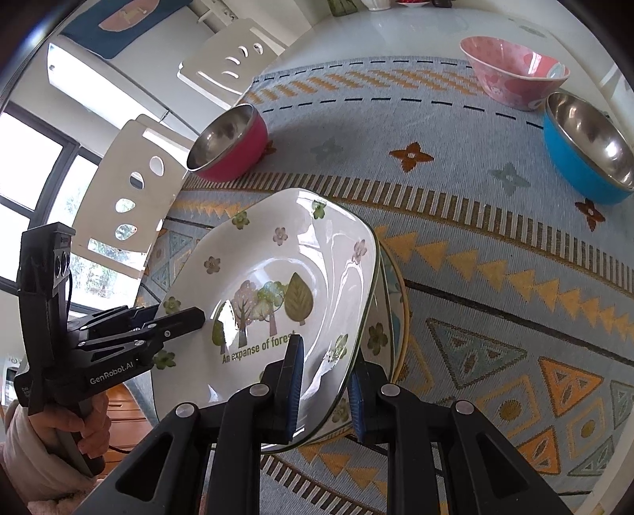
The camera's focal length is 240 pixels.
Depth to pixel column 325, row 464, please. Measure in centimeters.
~14.1 centimeters
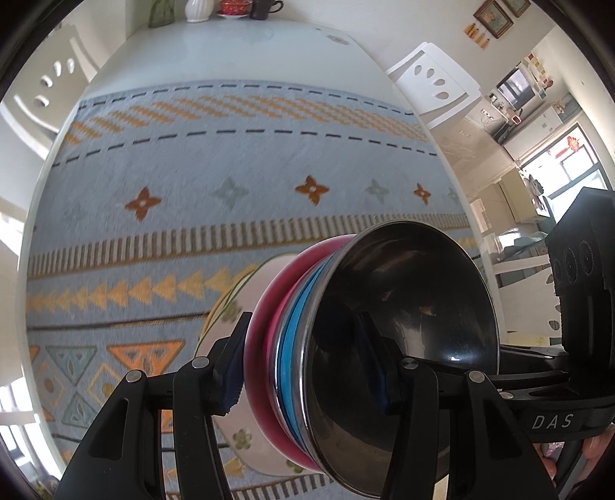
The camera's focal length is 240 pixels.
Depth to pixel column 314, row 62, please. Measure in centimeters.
~40.6 centimeters
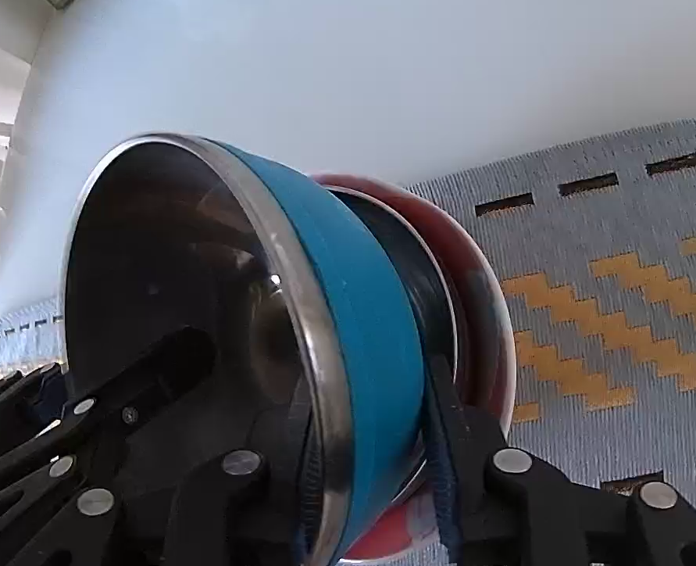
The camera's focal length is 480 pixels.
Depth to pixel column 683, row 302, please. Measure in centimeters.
~15.1 centimeters
